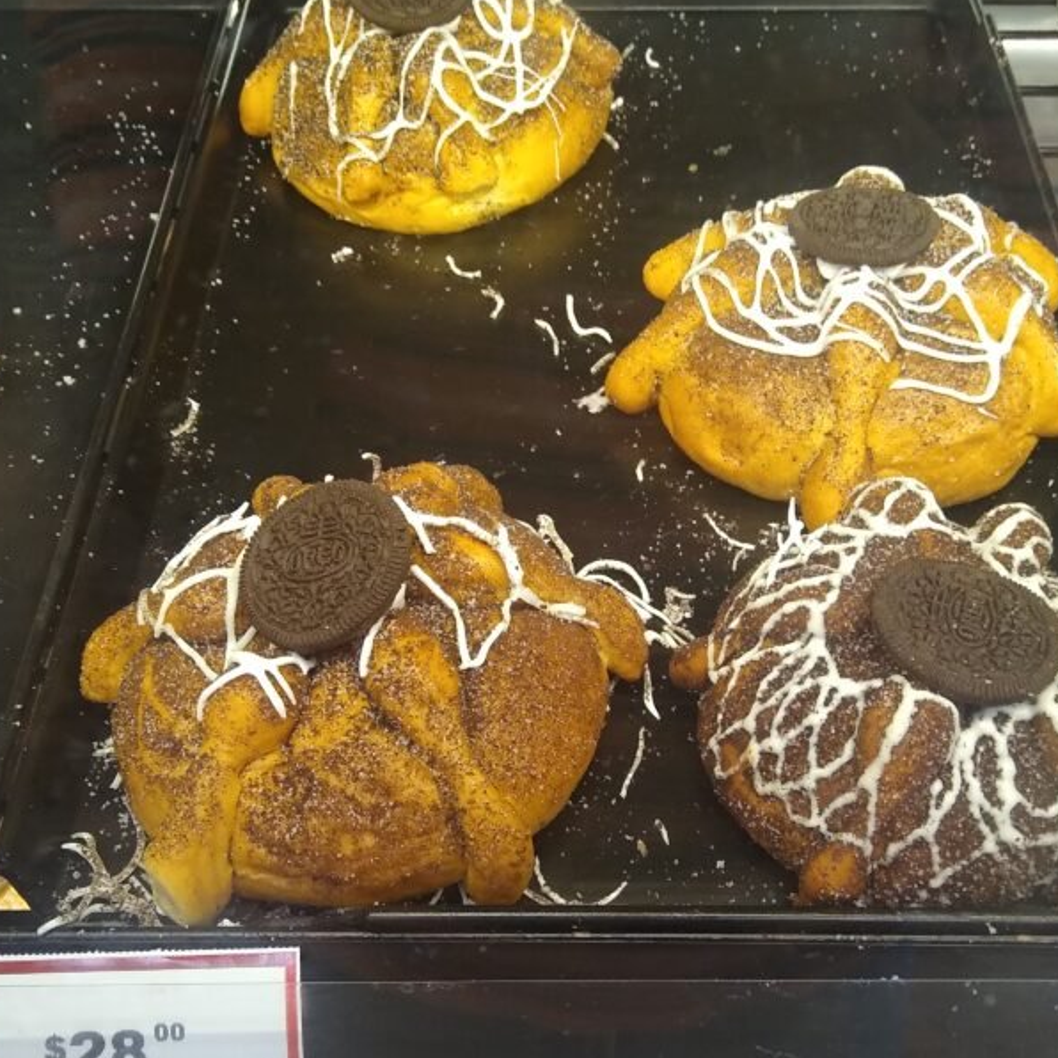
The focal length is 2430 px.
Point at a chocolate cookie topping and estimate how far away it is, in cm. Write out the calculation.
Pixel: (966, 631)
Opposite edges: (874, 588), (1055, 671)
Size in pixels = √((1055 - 874)² + (671 - 588)²) = 199 px
Real size ≈ 4.5 cm
Depth = focal length × real size / size in pixels = 2430 × 4.5 / 199 = 54.9 cm
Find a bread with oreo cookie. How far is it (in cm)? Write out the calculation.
Pixel: (359, 693)
Opposite edges: (119, 769), (638, 611)
Size in pixels = √((638 - 119)² + (769 - 611)²) = 543 px
Real size ≈ 12.6 cm
Depth = focal length × real size / size in pixels = 2430 × 12.6 / 543 = 56.4 cm
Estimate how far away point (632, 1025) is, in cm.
46.2
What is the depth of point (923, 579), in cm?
55.3
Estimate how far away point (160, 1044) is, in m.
0.434
